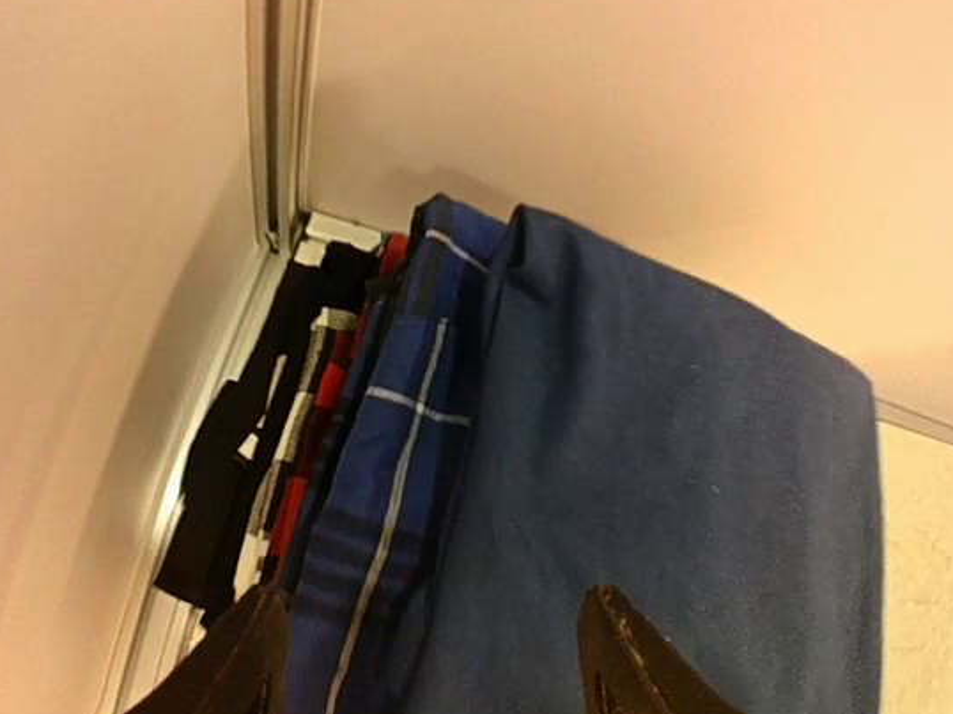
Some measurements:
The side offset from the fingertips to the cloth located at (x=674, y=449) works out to 8.8 centimeters to the right.
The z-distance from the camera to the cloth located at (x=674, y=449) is 20.4 centimeters.
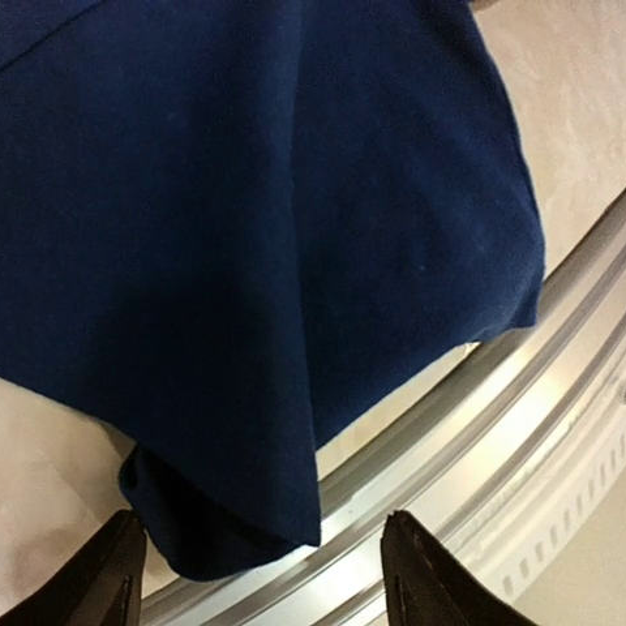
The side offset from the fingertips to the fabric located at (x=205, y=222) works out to 1.3 centimeters to the left.
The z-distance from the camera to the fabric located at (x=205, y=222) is 10.1 centimeters.
